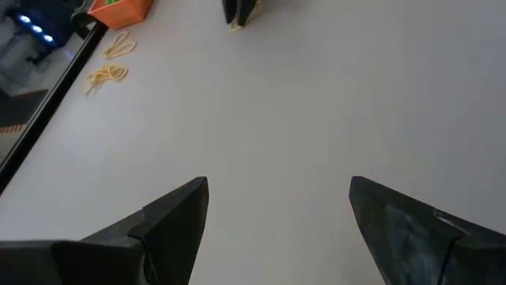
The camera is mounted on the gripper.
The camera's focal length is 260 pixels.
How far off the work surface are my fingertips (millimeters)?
Approx. 142mm
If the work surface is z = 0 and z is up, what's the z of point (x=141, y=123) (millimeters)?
Approx. 0mm
